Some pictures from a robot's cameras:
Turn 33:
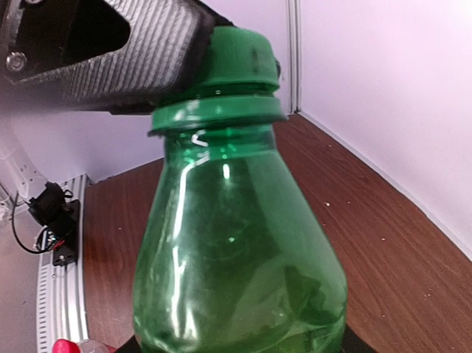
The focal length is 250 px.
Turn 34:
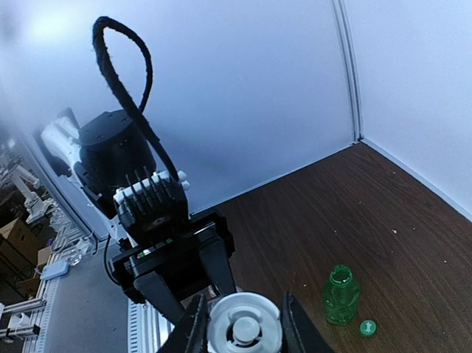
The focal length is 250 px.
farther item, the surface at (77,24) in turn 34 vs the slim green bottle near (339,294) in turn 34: the surface at (77,24) in turn 34
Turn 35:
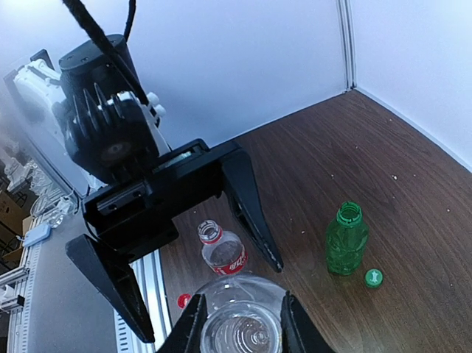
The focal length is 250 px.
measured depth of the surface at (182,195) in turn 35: 17.4 cm
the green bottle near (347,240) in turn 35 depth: 29.2 cm
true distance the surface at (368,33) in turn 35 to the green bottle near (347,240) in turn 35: 61.6 cm
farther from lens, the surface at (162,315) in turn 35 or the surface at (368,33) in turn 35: the surface at (368,33) in turn 35
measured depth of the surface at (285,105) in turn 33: 83.0 cm
